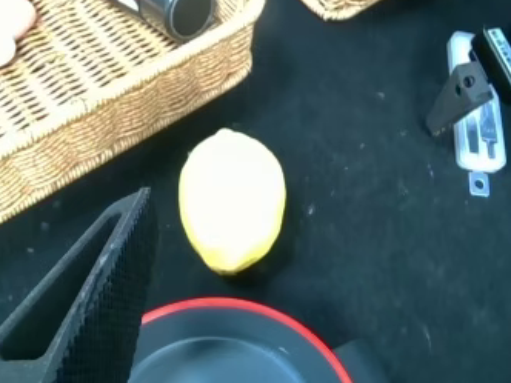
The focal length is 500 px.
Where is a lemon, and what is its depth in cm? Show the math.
Location: (230, 186)
Opposite edges: (232, 131), (232, 273)
Size in pixels = 273 - 131 = 142 px
Physical size ~ 8.4 cm
Distance = focal length * physical size / size in pixels = 500 * 8.4 / 142 = 29.6 cm
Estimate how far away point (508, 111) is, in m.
0.413
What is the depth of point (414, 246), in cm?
34.9
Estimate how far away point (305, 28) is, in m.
0.406
